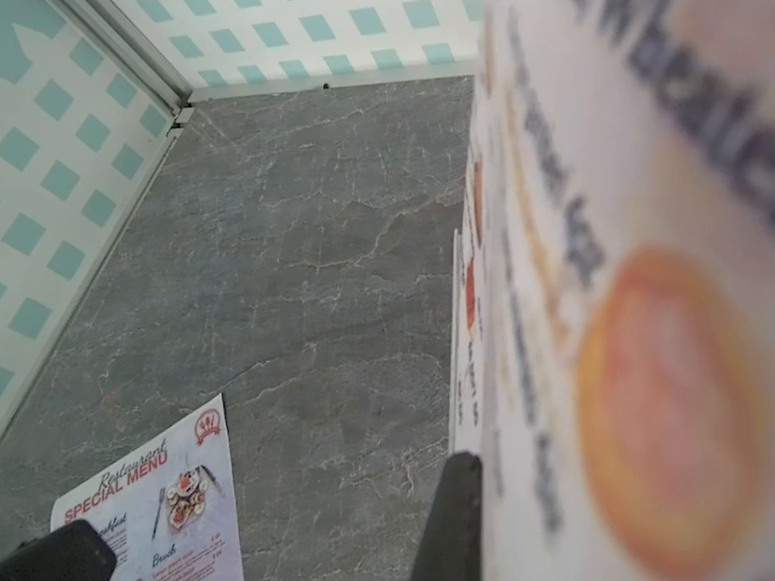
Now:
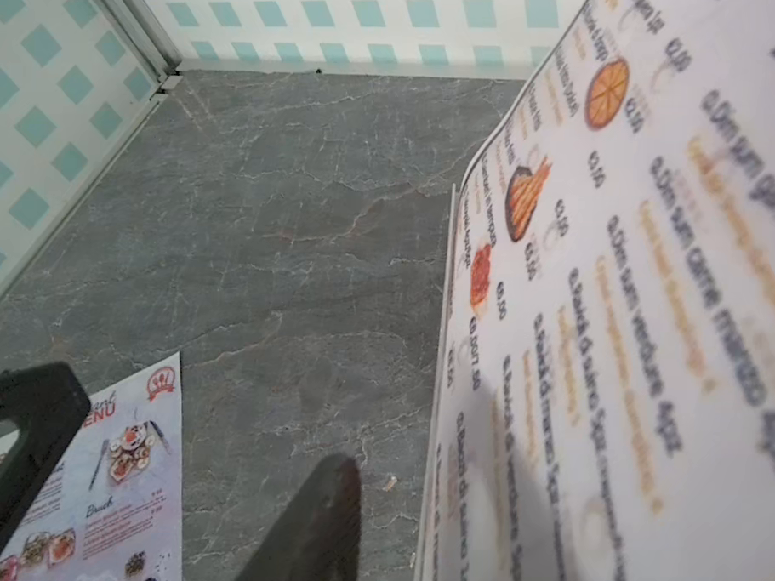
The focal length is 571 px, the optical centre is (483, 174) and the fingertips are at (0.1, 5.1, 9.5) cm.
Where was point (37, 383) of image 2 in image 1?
[55, 554]
